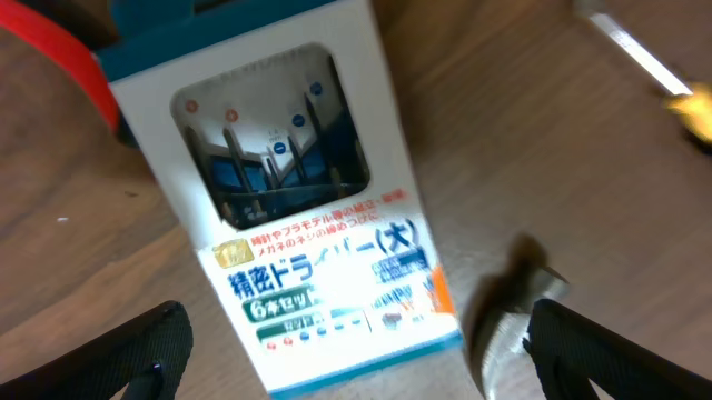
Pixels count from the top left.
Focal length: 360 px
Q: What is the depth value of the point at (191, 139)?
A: 0.109 metres.
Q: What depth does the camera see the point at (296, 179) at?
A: 0.120 metres.
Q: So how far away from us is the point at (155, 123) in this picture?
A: 0.103 metres.
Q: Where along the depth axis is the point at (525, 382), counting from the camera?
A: 0.169 metres.
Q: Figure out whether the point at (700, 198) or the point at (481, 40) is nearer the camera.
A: The point at (481, 40).
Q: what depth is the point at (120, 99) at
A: 0.101 metres.
